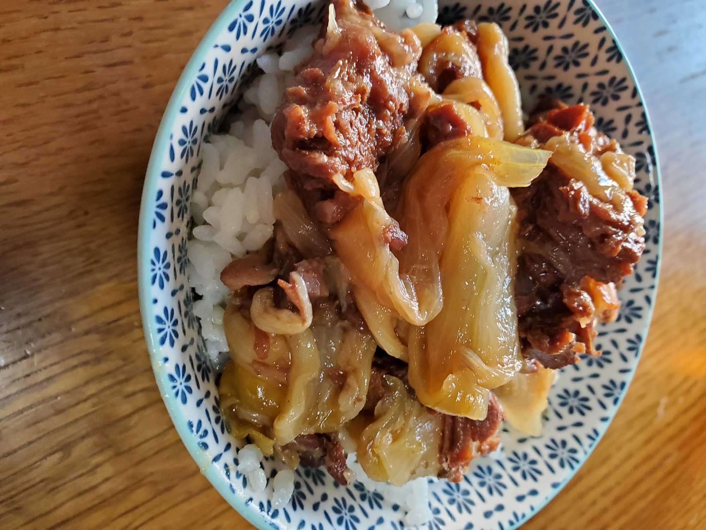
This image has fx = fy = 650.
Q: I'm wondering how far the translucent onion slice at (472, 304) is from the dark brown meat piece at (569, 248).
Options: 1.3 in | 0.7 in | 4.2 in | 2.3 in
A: 1.3 in
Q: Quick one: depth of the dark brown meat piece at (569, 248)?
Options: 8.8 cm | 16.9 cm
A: 16.9 cm
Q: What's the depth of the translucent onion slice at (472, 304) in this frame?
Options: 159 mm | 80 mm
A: 159 mm
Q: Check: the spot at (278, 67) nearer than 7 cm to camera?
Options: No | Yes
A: No
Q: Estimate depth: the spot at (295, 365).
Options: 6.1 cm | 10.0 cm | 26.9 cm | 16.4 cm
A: 16.4 cm
